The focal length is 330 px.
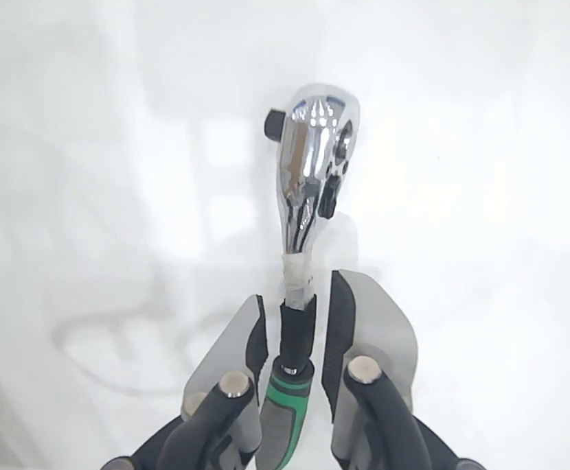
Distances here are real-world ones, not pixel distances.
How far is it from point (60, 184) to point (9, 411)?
170 mm

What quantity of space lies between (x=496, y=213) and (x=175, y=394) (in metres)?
0.201

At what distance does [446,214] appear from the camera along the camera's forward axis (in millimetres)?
145

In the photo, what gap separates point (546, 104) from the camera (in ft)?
0.418

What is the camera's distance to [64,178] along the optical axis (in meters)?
0.156

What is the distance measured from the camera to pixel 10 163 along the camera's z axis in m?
0.156

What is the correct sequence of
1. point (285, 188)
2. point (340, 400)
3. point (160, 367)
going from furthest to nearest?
point (160, 367) → point (285, 188) → point (340, 400)

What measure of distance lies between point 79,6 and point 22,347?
0.587 ft

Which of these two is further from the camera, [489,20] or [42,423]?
[42,423]

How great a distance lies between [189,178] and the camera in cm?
15.1

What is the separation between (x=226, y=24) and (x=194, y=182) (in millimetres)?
62

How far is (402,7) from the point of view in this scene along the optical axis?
123 mm

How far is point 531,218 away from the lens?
14.2 centimetres

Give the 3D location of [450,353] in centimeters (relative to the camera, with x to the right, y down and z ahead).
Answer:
(9.0, 6.6, 16.9)

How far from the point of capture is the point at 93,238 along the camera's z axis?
0.541ft

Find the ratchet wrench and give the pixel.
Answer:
(312,154)

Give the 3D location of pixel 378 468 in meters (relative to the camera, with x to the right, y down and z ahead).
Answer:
(0.019, 0.049, 0.061)
